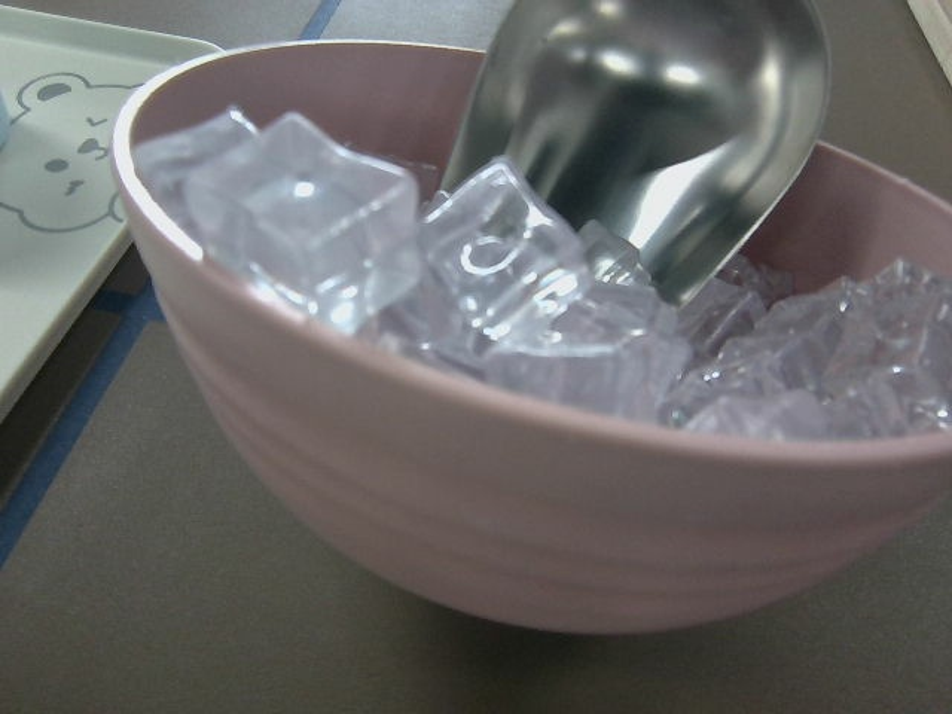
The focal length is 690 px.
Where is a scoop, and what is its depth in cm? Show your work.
Location: (716, 82)
Edges: (500, 31), (794, 178)
Apparent size = sqrt((794 - 500)^2 + (178 - 31)^2) = 329 px
Real size ≈ 9.3 cm
Depth = focal length * real size / apparent size = 690 * 9.3 / 329 = 19.5 cm
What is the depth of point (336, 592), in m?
0.20
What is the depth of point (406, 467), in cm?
9.9
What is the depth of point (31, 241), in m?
0.27
